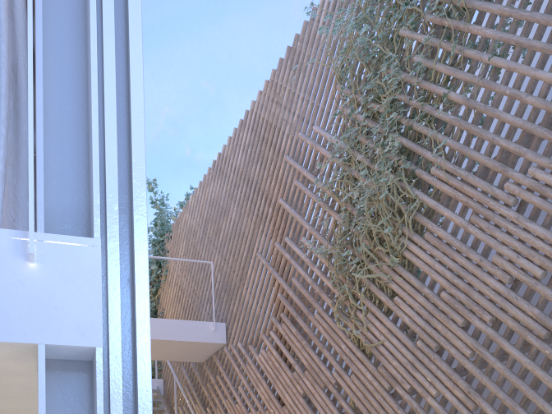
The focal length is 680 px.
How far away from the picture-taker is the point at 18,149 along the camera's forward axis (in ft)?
4.04

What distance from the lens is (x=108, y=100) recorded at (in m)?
1.16

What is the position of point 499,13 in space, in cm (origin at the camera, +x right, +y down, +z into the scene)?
(85, -68, 310)

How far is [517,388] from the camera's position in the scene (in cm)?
246

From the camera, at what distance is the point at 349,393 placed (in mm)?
3448

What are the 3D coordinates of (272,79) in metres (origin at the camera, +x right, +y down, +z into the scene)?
(-0.03, -0.79, 5.25)

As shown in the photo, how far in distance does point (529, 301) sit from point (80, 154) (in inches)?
77.4

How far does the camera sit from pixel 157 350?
5264 millimetres

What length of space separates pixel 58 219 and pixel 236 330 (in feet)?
13.6

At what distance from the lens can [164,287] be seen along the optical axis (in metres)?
6.96

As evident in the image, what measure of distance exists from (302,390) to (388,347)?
874 millimetres

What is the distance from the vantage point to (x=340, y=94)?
13.4ft

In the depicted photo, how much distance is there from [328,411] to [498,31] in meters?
1.83

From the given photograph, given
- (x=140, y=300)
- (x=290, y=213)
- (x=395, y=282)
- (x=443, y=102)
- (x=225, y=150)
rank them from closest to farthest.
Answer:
1. (x=140, y=300)
2. (x=443, y=102)
3. (x=395, y=282)
4. (x=290, y=213)
5. (x=225, y=150)

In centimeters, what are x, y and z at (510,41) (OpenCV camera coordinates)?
(87, -56, 299)

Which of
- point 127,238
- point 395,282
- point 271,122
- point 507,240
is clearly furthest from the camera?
point 271,122

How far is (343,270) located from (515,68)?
3.84ft

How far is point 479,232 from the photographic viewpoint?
2.87 metres

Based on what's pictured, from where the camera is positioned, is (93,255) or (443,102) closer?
(93,255)

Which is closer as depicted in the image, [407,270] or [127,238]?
[127,238]

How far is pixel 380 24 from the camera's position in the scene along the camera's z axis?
3.91m

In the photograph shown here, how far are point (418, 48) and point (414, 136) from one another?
14.6 inches

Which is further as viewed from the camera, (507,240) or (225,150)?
(225,150)
